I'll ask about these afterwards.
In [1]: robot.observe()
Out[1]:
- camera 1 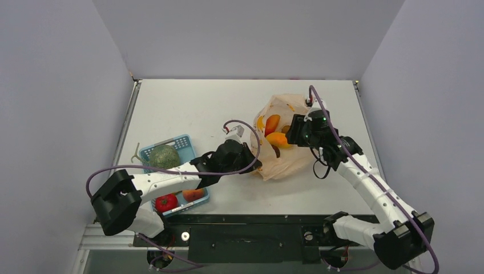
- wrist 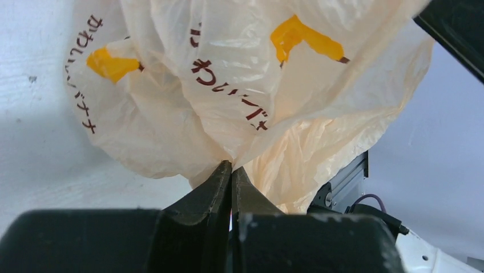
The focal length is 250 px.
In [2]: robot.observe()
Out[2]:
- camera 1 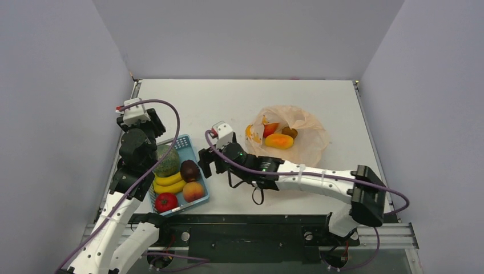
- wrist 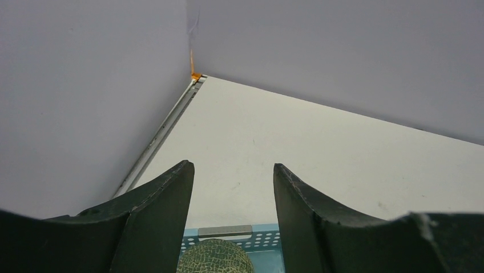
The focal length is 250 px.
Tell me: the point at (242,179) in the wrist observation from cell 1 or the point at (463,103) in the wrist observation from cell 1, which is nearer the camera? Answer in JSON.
{"value": "point at (242,179) in the wrist observation from cell 1"}

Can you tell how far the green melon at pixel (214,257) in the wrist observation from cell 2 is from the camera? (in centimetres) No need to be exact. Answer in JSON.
{"value_cm": 31}

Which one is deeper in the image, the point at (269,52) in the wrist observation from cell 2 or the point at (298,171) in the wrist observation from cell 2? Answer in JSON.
{"value": "point at (269,52) in the wrist observation from cell 2"}

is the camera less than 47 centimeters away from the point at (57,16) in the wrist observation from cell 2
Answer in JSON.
{"value": true}

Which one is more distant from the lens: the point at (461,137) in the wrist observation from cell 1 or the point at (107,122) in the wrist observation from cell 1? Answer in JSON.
{"value": "point at (461,137) in the wrist observation from cell 1"}

